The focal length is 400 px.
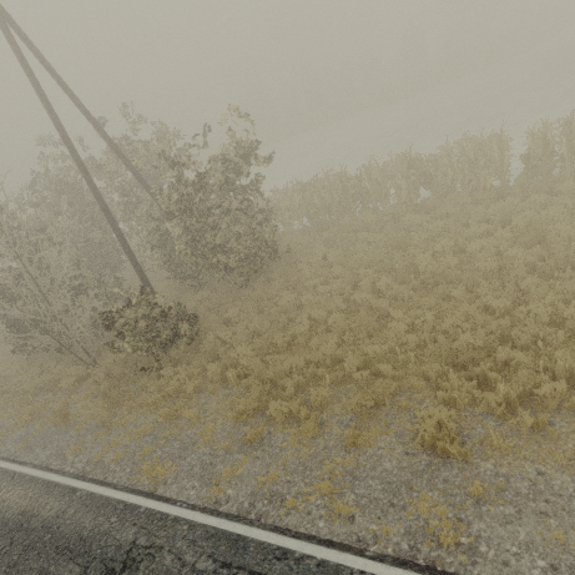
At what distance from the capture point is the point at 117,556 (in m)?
6.77

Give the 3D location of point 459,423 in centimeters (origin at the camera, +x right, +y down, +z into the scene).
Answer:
(308, 245, 692)

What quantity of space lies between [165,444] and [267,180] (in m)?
28.2

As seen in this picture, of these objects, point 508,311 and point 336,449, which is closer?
point 336,449

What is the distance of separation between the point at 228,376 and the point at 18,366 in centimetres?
1147

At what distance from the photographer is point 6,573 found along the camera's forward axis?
7321 millimetres

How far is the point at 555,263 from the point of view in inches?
384

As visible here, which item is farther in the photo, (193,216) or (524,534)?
(193,216)

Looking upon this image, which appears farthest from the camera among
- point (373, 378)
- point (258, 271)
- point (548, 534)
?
point (258, 271)

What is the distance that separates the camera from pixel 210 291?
16.4 m

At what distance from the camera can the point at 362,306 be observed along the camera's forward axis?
11456 mm

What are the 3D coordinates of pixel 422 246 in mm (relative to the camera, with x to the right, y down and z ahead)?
(4259, -1234, 12829)

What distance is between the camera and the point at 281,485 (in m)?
7.11

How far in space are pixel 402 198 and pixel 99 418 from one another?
12.8 metres

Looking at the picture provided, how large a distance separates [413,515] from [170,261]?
42.8 feet

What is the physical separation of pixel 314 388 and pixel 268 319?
3.93m

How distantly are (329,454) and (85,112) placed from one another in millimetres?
13240

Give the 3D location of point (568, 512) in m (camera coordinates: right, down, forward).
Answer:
(3.80, 3.05, 5.09)

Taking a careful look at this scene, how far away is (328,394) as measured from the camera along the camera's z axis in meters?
8.36

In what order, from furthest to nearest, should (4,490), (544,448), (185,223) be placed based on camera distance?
(185,223) > (4,490) > (544,448)

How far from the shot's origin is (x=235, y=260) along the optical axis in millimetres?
13479

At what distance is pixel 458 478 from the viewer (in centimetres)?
604
